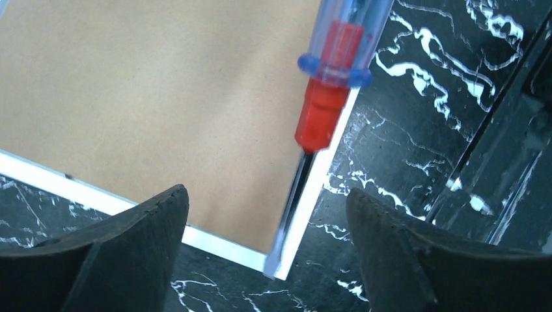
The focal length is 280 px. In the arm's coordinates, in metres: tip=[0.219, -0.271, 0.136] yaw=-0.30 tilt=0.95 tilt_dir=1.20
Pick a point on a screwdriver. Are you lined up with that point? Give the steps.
Screwdriver: pixel (349, 24)
Where the gripper would land if it went straight down: (255, 185)
Offset right in the image ≈ 0.015 m
Offset up in the image ≈ 0.049 m
Image right, in the arm's axes = (cos(yaw), sin(yaw)) = (cos(-0.30), sin(-0.30)) = (0.955, -0.296)
Image up, in the arm's axes = (-sin(yaw), cos(yaw)) = (0.296, 0.955)
Move = offset right · image right + offset up · image up = 0.015 · (0.955, -0.296) + 0.049 · (0.296, 0.955) = (0.029, 0.042) m
Goal = tip + move = (0.219, -0.271) + (0.029, 0.042) = (0.248, -0.229) m
Length of the move = √(0.029² + 0.042²) = 0.051 m
Lined up (within 0.02 m)? 0.051 ≥ 0.02, so no
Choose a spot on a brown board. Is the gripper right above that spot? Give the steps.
Brown board: pixel (152, 87)
Where the gripper would land if it went straight down: (255, 185)
Offset right in the image ≈ -0.093 m
Offset up in the image ≈ 0.088 m
Image right, in the arm's axes = (cos(yaw), sin(yaw)) = (cos(-0.30), sin(-0.30)) = (0.955, -0.296)
Image up, in the arm's axes = (-sin(yaw), cos(yaw)) = (0.296, 0.955)
Move = offset right · image right + offset up · image up = -0.093 · (0.955, -0.296) + 0.088 · (0.296, 0.955) = (-0.063, 0.112) m
Goal = tip + move = (0.219, -0.271) + (-0.063, 0.112) = (0.156, -0.159) m
Length of the move = √((-0.063)² + 0.112²) = 0.129 m
Lined up (within 0.02 m)? 0.129 ≥ 0.02, so no
